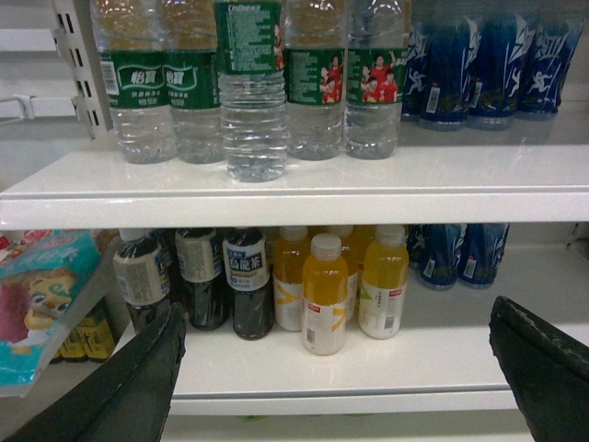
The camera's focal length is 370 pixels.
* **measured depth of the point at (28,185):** 36.4cm
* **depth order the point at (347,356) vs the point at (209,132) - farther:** The point at (347,356)
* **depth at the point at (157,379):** 8.3cm
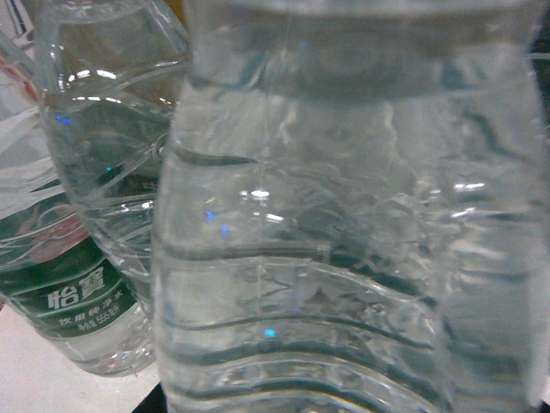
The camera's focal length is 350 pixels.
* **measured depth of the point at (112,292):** 16.4cm
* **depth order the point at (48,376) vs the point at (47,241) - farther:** The point at (48,376)
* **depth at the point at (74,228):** 13.3cm
